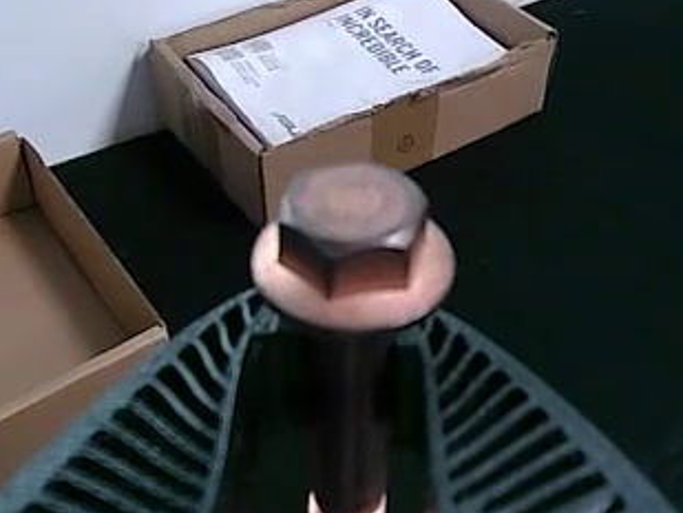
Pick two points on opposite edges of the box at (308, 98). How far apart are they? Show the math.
Actual size ≈ 19.9 cm
Opposite edges: (182, 140), (539, 22)
Apparent size = sqrt((539 - 182)^2 + (140 - 22)^2) = 376 px
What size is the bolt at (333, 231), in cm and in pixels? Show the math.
Actual size ≈ 1.7 cm
Opposite edges: (279, 231), (423, 231)
Apparent size = 423 - 279 = 144 px
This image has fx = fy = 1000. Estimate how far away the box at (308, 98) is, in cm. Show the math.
Depth = focal length * actual size / apparent size = 1000 * 19.9 / 376 = 52.9 cm
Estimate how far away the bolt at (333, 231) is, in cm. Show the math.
Depth = focal length * actual size / apparent size = 1000 * 1.7 / 144 = 11.8 cm
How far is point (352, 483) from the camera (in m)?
0.136
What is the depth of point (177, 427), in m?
0.101
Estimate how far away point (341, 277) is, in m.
0.115
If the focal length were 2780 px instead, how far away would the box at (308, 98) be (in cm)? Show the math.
Depth = focal length * actual size / apparent size = 2780 * 19.9 / 376 = 147.1 cm
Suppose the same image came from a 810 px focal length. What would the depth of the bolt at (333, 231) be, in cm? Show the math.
Depth = focal length * actual size / apparent size = 810 * 1.7 / 144 = 9.6 cm
